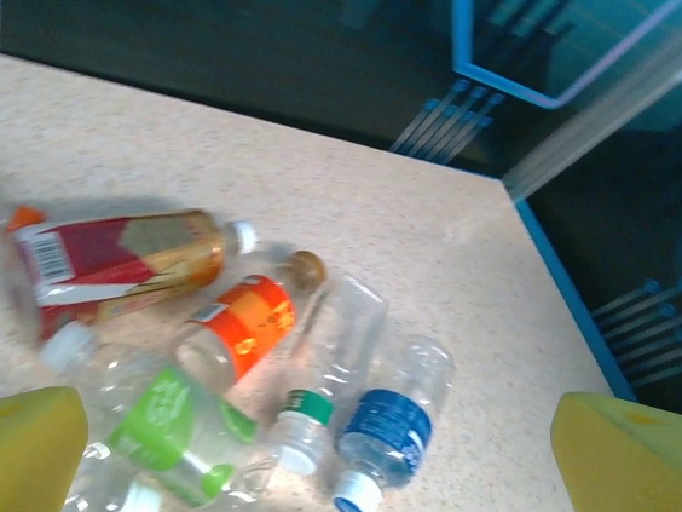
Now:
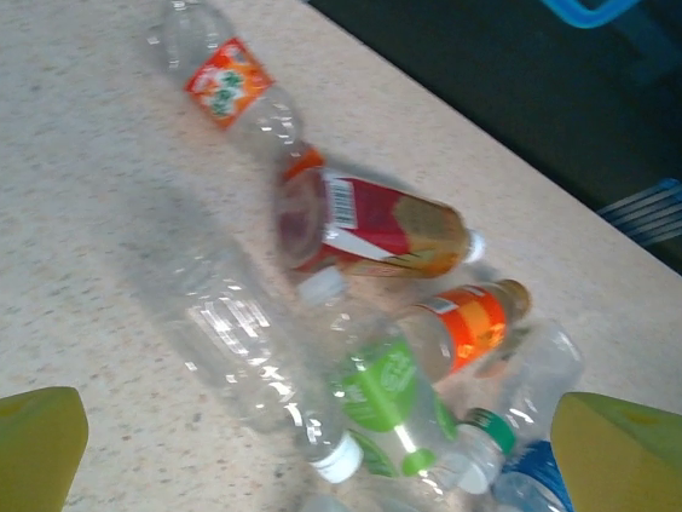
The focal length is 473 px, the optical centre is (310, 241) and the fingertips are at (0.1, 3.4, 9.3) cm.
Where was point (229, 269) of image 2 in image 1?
out of view
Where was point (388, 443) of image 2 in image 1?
[183, 474]
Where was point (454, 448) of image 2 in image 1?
[259, 446]
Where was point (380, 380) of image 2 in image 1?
[147, 419]
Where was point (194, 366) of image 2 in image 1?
out of view
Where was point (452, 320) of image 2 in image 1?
[221, 323]
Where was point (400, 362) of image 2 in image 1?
[168, 390]
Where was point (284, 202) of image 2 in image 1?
[8, 275]
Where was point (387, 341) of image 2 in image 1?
[148, 375]
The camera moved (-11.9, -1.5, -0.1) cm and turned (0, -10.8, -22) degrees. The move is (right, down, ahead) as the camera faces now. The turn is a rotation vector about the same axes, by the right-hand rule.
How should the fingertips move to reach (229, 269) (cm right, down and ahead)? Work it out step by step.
In image 1: out of view, so can't triangulate
Depth ~ 25.0 cm
Right of the camera = (x - centre x) * depth / focal length = (229 - 310) * 25.0 / 473 = -4.3 cm
Down from the camera = (y - centre y) * depth / focal length = (269 - 241) * 25.0 / 473 = 1.5 cm
From the fingertips = (right, down, depth) - fingertips = (-4.3, 1.5, 25.0) - (0.1, 3.4, 9.3) = (-4.4, -1.9, 15.7) cm
Between the fingers? no
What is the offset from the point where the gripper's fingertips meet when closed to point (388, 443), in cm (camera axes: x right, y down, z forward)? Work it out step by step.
In image 1: (183, 474)
Lens distortion: small
With the camera's turn undone = (183, 474) rotated by (0, 10.8, 22) degrees = (200, 418)
Parallax in x = 200 - 388 = -188 px
Pixels from centre = 200 - 310 = -110 px
Depth = (focal length * move right - pixels from centre * move ahead) / parallax = (473 * (-11.9) - (-110) * (-0.1)) / (-188) = (-5628.7 - 11) / (-188) = -5639.7 / (-188) = 30.0 cm
Right of the camera = (x - centre x) * depth / focal length = (388 - 310) * 30.0 / 473 = 4.9 cm
Down from the camera = (y - centre y) * depth / focal length = (443 - 241) * 30.0 / 473 = 12.8 cm
From the fingertips = (right, down, depth) - fingertips = (4.9, 12.8, 30.0) - (0.1, 3.4, 9.3) = (4.8, 9.4, 20.7) cm
Between the fingers? no
